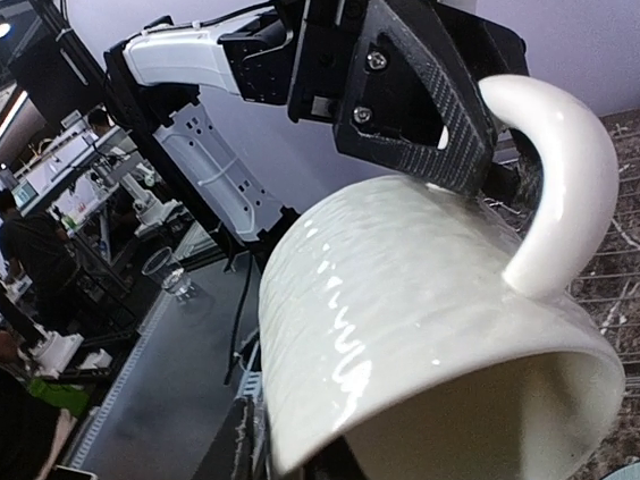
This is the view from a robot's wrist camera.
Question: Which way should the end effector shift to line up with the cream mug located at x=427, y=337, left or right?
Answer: right

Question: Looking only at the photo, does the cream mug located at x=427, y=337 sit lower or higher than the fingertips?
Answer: higher

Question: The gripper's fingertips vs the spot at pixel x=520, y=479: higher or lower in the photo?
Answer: higher

